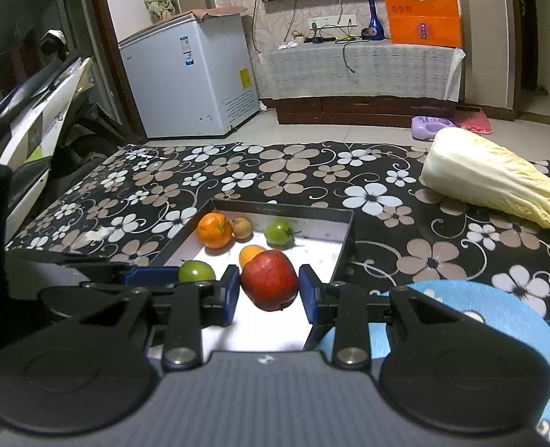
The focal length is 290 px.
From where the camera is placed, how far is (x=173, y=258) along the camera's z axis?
0.301 metres

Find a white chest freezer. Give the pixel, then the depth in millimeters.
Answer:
(188, 88), 1725 millimeters

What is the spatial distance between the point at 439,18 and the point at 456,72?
0.306 m

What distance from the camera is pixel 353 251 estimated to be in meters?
0.297

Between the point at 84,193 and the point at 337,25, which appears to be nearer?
the point at 84,193

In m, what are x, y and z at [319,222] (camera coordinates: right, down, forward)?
(0.046, -0.001, 0.299)

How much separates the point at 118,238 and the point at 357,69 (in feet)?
5.074

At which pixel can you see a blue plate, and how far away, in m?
(499,312), 0.172 m

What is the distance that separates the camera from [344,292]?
0.313 ft

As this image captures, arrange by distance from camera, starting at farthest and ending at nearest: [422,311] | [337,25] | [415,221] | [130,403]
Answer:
[337,25] > [415,221] > [422,311] > [130,403]

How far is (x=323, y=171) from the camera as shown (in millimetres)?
436

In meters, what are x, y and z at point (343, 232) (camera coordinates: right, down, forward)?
(0.070, 0.010, 0.293)

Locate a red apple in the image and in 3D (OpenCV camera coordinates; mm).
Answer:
(269, 285), at (-2, 28, 131)

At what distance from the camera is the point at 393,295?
0.089m

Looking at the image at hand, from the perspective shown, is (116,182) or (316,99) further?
(316,99)

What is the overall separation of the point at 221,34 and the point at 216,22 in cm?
9.5

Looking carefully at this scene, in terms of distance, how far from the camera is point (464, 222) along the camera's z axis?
11.44 inches

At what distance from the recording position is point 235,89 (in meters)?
1.894

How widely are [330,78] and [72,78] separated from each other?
137.9 cm

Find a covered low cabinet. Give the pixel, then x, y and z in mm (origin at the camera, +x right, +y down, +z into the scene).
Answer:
(361,68), at (495, -858, 1426)

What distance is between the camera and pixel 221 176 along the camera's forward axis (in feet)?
1.584
